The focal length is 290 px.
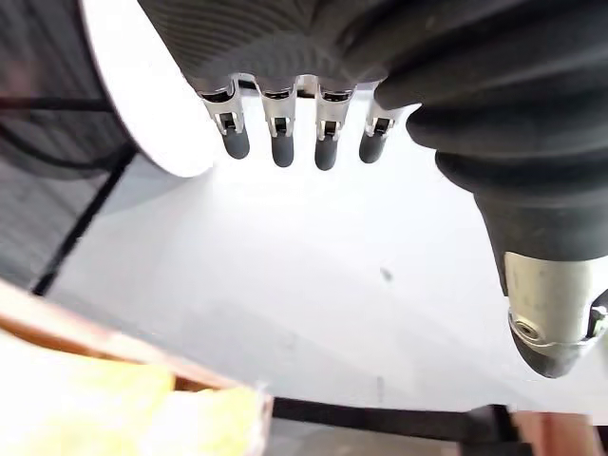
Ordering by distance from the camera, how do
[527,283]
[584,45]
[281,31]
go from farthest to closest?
[527,283], [281,31], [584,45]

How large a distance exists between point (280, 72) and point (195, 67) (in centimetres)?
2.4

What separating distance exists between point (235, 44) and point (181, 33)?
12 millimetres

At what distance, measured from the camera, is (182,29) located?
0.066m

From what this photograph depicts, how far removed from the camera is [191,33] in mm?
66

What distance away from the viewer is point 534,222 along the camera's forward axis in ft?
0.235

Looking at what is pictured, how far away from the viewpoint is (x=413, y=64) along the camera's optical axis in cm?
5.7

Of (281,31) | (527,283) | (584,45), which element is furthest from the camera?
(527,283)

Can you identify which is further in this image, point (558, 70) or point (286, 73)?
point (286, 73)

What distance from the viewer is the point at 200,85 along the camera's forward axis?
3.67 inches

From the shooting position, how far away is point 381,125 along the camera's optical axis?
14.2cm

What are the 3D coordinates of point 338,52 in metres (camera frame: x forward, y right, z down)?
(0.062, 0.006, -0.040)

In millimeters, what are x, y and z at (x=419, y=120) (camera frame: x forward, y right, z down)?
(70, 26, -28)

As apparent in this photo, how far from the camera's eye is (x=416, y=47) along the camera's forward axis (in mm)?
52

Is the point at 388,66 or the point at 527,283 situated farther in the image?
the point at 527,283

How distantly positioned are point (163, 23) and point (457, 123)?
0.069 m

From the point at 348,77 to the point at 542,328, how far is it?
107mm

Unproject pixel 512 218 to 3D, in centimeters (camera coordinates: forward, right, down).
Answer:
(7.5, 5.2, -0.5)

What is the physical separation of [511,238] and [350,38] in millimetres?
66

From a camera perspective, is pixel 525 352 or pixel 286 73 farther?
pixel 525 352

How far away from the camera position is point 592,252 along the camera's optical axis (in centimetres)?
7.1

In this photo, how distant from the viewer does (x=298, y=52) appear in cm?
6.7
